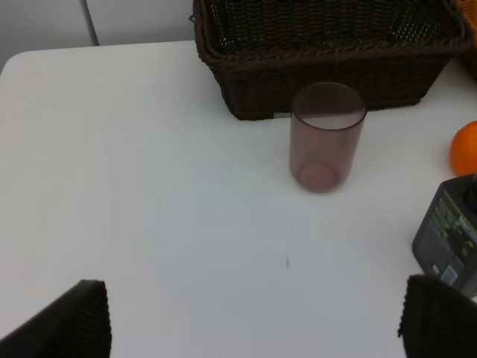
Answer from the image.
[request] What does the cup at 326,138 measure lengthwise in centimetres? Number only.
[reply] 11.2
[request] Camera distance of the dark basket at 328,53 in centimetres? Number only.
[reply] 47.1
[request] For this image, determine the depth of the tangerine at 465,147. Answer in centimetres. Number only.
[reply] 47.2
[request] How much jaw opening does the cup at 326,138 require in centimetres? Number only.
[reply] 6.4
